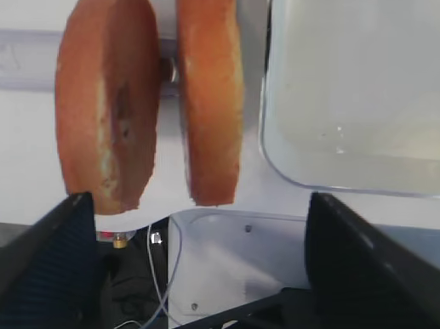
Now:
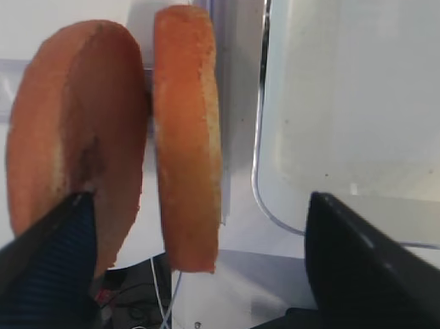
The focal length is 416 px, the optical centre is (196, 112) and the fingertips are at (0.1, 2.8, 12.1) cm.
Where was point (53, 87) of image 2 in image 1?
[95, 30]
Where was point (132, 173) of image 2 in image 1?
[150, 128]
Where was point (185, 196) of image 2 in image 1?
[213, 123]
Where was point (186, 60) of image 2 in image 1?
[211, 7]
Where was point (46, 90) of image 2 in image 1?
[89, 33]
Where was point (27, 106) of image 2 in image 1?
[73, 47]
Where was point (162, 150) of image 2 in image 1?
[193, 82]
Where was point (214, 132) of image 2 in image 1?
[238, 68]
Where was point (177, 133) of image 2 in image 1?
[206, 66]
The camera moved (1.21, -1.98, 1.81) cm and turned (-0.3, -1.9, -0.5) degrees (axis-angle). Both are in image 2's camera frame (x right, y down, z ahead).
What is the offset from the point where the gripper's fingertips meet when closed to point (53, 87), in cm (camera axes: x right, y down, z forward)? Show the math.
Same point in image 1: (95, 30)
Lens distortion: small
With the camera's turn undone = (95, 30) rotated by (0.3, 1.9, 0.5) degrees = (110, 28)
Disparity in y = 28 − 87 = -59 px
Pixels from centre = 28 − 112 = -84 px
Depth = (focal length × move down − pixels from centre × move ahead) / disparity = (416 × (-1.98) − (-84) × 1.81) / (-59) = (-823.68 − (-152.04)) / (-59) = -671.64 / (-59) = 11.4 cm
Right of the camera = (x − centre x) × depth / focal length = (53 − 196) × 11.4 / 416 = -3.9 cm
Down from the camera = (y − centre y) × depth / focal length = (87 − 112) × 11.4 / 416 = -0.7 cm
From the fingertips = (right, down, depth) − fingertips = (-3.9, -0.7, 11.4) − (0.1, 2.8, 12.1) = (-4.0, -3.5, -0.7) cm
Between the fingers? no
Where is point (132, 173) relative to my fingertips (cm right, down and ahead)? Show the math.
Same point in image 1: (150, 128)
Lens distortion: small
With the camera's turn undone = (150, 128) rotated by (0.3, 1.9, 0.5) degrees = (164, 125)
Disparity in y = 125 − 173 = -48 px
Pixels from centre = 125 − 112 = 13 px
Depth = (focal length × move down − pixels from centre × move ahead) / disparity = (416 × (-1.98) − 13 × 1.81) / (-48) = (-823.68 − 23.53) / (-48) = -847.21 / (-48) = 17.7 cm
Right of the camera = (x − centre x) × depth / focal length = (132 − 196) × 17.7 / 416 = -2.7 cm
Down from the camera = (y − centre y) × depth / focal length = (173 − 112) × 17.7 / 416 = 2.6 cm
From the fingertips = (right, down, depth) − fingertips = (-2.7, 2.6, 17.7) − (0.1, 2.8, 12.1) = (-2.8, -0.2, 5.6) cm
Between the fingers? no
